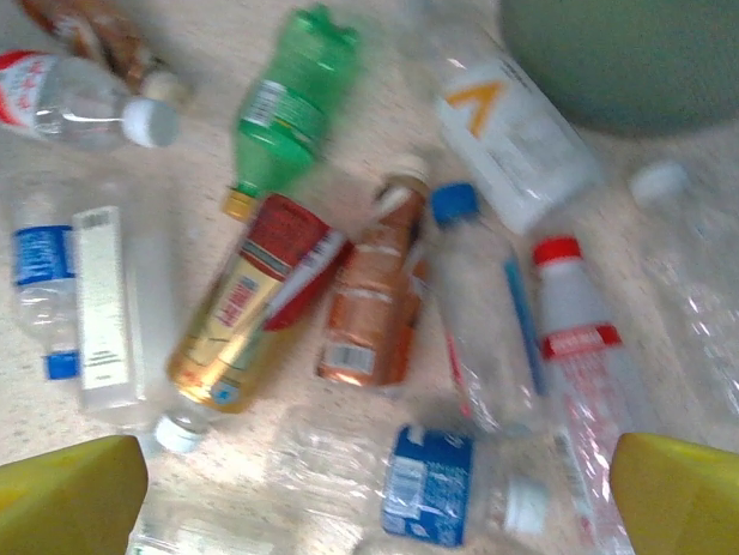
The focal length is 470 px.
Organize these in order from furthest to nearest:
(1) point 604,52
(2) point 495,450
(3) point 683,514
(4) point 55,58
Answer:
(4) point 55,58
(2) point 495,450
(1) point 604,52
(3) point 683,514

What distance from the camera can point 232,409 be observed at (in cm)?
30.3

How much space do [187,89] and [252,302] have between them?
228 mm

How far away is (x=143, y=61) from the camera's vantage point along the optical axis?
1.240ft

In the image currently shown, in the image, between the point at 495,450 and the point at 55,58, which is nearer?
the point at 495,450

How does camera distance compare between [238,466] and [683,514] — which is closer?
[683,514]

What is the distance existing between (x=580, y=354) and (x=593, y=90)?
160mm

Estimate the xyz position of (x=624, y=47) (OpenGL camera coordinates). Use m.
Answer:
(0.131, 0.118, -0.240)

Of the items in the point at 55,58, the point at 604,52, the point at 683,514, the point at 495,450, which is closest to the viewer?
the point at 683,514

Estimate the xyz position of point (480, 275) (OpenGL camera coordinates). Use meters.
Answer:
(0.071, 0.001, -0.301)

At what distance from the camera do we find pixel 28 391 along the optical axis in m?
0.384

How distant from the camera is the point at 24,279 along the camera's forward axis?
0.337 metres

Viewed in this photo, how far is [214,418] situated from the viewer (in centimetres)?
33.4

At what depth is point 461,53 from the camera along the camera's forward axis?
1.014ft

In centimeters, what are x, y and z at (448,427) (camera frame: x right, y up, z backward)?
(5.3, -10.1, -31.5)

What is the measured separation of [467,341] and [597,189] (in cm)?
13.8

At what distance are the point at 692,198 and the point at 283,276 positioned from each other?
0.275m

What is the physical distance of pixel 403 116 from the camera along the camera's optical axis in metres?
0.362

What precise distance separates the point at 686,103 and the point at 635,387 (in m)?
0.162

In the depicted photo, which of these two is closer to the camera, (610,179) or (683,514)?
(683,514)

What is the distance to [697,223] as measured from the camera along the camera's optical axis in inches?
12.10

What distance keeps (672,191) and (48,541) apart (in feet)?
1.104

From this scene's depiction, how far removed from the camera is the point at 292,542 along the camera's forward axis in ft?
1.056
